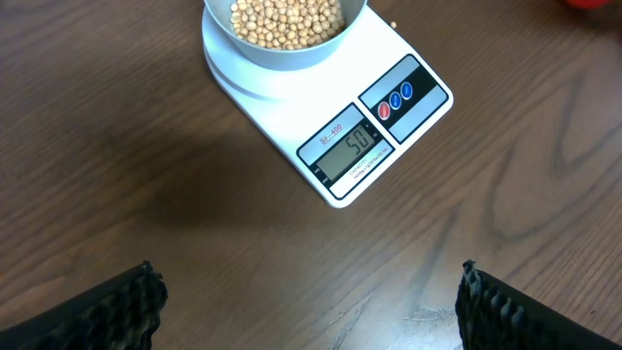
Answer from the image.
Is point (607, 183) nearer to the camera than point (266, 15), or the other way round? Answer: Point (266, 15).
From the camera, how far is point (94, 165) (inches)? Answer: 10.7 in.
The display seen at (352, 149) to point (598, 257), how far (inches)? Answer: 9.4 in.
